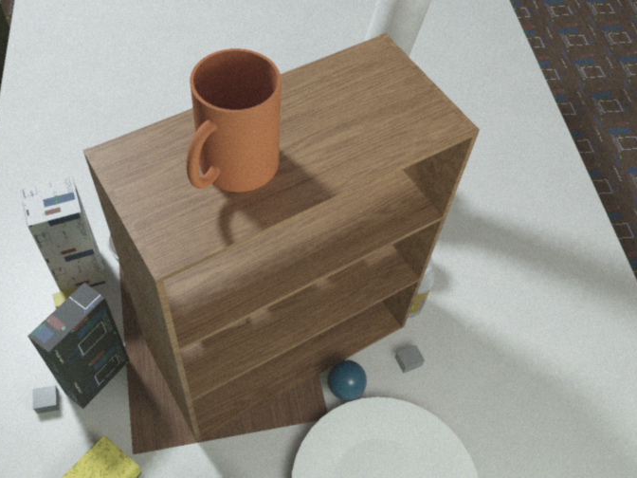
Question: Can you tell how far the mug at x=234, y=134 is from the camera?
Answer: 56.9 cm.

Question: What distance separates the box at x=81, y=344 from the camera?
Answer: 85.4 cm.

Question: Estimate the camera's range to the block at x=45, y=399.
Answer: 94.0 cm.

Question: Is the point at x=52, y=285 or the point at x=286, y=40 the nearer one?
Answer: The point at x=52, y=285.

